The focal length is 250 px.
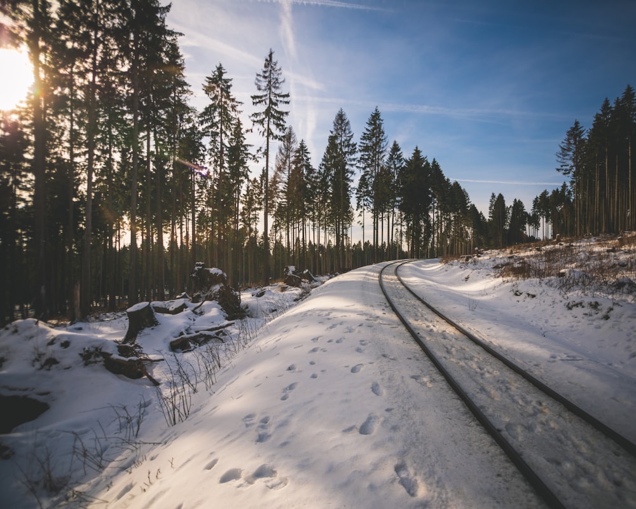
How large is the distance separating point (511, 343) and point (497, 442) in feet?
12.0

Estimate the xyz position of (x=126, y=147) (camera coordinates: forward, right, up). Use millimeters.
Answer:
(17000, -13150, 7349)

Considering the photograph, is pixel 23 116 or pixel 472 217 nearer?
pixel 23 116

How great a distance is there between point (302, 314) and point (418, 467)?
5950 mm

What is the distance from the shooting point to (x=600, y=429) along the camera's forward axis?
270 centimetres

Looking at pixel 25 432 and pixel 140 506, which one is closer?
pixel 140 506

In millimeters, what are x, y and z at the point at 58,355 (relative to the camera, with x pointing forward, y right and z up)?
(5645, -5916, -2295)

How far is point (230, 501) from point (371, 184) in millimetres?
31420

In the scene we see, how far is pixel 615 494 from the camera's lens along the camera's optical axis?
2.02m

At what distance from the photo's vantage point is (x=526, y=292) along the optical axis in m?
8.73

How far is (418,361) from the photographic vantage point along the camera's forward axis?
4320mm

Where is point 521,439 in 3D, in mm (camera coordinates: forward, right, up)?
(2590, 2123, -1937)

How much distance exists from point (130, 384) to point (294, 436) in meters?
5.23

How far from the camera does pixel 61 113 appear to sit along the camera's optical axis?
596 inches

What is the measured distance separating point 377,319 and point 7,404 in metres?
7.72

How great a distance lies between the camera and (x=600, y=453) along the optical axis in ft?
7.95

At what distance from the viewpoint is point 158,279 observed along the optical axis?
19.6m

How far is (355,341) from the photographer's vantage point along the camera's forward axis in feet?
16.9

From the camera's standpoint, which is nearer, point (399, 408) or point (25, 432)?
point (399, 408)

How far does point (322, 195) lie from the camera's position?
34.3 metres

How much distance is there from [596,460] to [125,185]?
26.0m

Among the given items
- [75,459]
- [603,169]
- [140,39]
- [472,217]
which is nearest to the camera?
[75,459]

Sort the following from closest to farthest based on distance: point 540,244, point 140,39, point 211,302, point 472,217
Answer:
1. point 211,302
2. point 140,39
3. point 540,244
4. point 472,217
